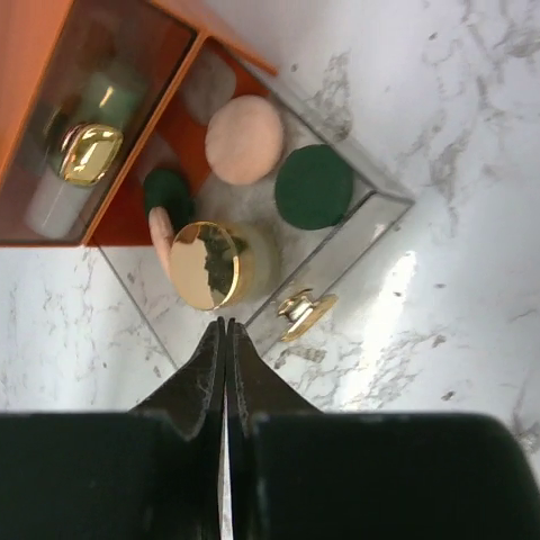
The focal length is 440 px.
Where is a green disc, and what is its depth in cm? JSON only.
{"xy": [314, 185], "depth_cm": 26.2}
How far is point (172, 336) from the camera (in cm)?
36.5
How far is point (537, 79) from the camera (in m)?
0.205
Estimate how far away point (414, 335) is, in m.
0.244
